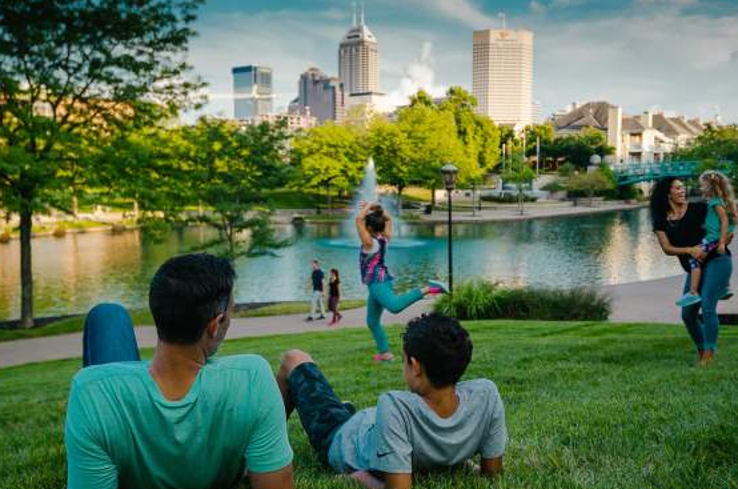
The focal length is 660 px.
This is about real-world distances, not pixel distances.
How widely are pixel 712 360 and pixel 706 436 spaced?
396cm

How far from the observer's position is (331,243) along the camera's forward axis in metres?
40.9

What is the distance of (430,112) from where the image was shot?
67.7m

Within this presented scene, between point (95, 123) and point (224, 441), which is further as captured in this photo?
point (95, 123)

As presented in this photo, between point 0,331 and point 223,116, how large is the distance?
34.9 ft

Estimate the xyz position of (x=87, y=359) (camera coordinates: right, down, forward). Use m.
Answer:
(-1.20, 0.49, 2.86)

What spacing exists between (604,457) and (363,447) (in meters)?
1.19

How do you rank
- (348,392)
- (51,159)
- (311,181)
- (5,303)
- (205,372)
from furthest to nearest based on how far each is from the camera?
1. (311,181)
2. (5,303)
3. (51,159)
4. (348,392)
5. (205,372)

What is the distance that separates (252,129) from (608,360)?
690 inches

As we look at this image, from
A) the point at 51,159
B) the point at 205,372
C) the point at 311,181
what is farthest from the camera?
the point at 311,181

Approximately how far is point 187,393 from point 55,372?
33.2 ft

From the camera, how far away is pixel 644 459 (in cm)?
306

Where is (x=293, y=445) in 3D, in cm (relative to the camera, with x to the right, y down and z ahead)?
(-45, 121, 396)

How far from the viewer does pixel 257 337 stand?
14511mm

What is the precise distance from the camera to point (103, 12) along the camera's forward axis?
58.1 feet

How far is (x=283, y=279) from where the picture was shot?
2793 cm

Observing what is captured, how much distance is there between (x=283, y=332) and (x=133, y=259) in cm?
2152

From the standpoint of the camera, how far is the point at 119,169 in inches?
690

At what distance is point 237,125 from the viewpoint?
76.8ft

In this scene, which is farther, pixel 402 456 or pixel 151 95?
pixel 151 95

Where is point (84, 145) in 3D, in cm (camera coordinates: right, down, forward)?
(-730, -253, 1732)

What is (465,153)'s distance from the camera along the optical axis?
73330mm

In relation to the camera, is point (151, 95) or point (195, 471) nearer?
point (195, 471)
